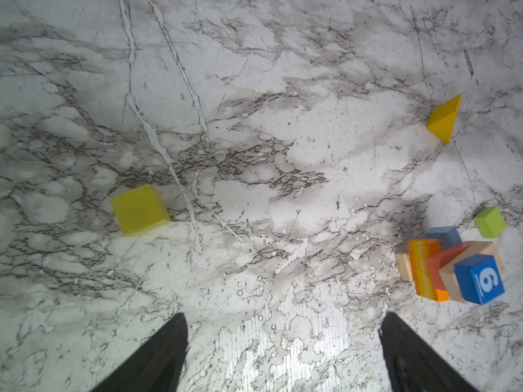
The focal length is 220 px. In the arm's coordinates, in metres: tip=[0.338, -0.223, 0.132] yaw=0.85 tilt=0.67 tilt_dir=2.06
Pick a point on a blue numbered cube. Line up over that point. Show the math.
Blue numbered cube: at (480, 280)
Spot straight below the gripper: (244, 277)
Offset right in the picture ≈ 0.180 m
Offset up in the picture ≈ 0.005 m
Picture right, in the arm's axes = (cos(yaw), sin(yaw)) = (cos(0.85), sin(0.85)) = (0.660, 0.751)
Picture up, in the arm's axes = (-sin(yaw), cos(yaw)) = (-0.751, 0.660)
Move = offset right × picture right + offset up × picture up = 0.180 × (0.660, 0.751) + 0.005 × (-0.751, 0.660) = (0.115, 0.138) m
Target = tip + move = (0.338, -0.223) + (0.115, 0.138) = (0.453, -0.085) m
Length of the move = √(0.115² + 0.138²) = 0.180 m
Already lined up (within 0.02 m)? 0.180 ≥ 0.02, so no
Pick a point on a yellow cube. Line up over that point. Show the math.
Yellow cube: at (140, 210)
Spot straight below the gripper: (244, 277)
Offset right in the picture ≈ -0.088 m
Offset up in the picture ≈ 0.056 m
Picture right, in the arm's axes = (cos(yaw), sin(yaw)) = (cos(0.85), sin(0.85)) = (0.660, 0.751)
Picture up, in the arm's axes = (-sin(yaw), cos(yaw)) = (-0.751, 0.660)
Move = offset right × picture right + offset up × picture up = -0.088 × (0.660, 0.751) + 0.056 × (-0.751, 0.660) = (-0.100, -0.029) m
Target = tip + move = (0.338, -0.223) + (-0.100, -0.029) = (0.238, -0.252) m
Length of the move = √((-0.100)² + (-0.029)²) = 0.104 m
Already lined up (within 0.02 m)? 0.104 ≥ 0.02, so no
